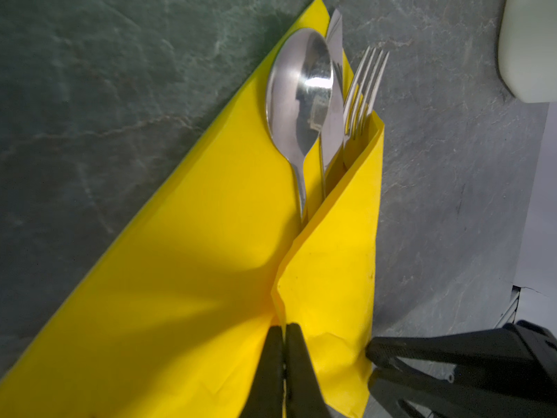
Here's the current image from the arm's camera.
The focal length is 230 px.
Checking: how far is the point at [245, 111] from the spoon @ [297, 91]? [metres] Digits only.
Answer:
0.022
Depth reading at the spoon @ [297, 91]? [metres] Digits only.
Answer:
0.094
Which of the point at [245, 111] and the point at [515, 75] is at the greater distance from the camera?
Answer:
point at [515, 75]
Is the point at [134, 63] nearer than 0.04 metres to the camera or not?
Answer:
nope
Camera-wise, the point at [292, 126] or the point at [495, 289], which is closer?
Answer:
point at [292, 126]
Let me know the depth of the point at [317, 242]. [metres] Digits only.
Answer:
0.114
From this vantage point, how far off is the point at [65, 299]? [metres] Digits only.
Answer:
0.073
